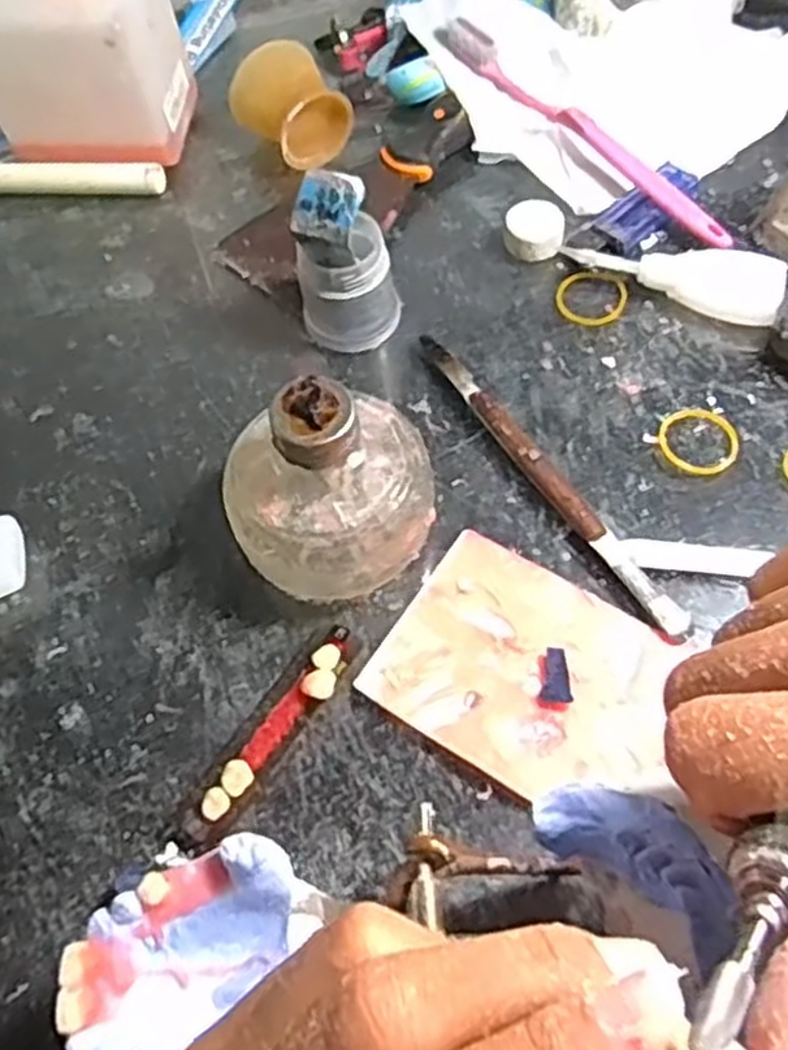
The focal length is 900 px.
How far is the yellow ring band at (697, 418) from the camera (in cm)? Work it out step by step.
Edges: (654, 444), (740, 444)
Physical size across the line of sight ~ 3.6 cm
Size in the image = 740 - 654 = 86 px
Depth = focal length * physical size / size in the image = 900 * 3.6 / 86 = 37.7 cm
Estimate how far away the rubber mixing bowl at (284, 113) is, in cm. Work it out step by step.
Edges: (244, 58), (340, 154)
Physical size across the line of sight ~ 7.2 cm
Size in the image = sqrt((340 - 244)**2 + (154 - 58)**2) = 136 px
Depth = focal length * physical size / size in the image = 900 * 7.2 / 136 = 47.6 cm
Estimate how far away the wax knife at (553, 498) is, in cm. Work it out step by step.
Edges: (420, 338), (688, 636)
Physical size across the line of sight ~ 16.3 cm
Size in the image = sqrt((688 - 420)**2 + (636 - 338)**2) = 401 px
Depth = focal length * physical size / size in the image = 900 * 16.3 / 401 = 36.6 cm
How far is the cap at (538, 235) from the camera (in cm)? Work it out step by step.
Edges: (533, 199), (533, 264)
Physical size across the line of sight ~ 3.2 cm
Size in the image = 264 - 199 = 65 px
Depth = focal length * physical size / size in the image = 900 * 3.2 / 65 = 44.3 cm
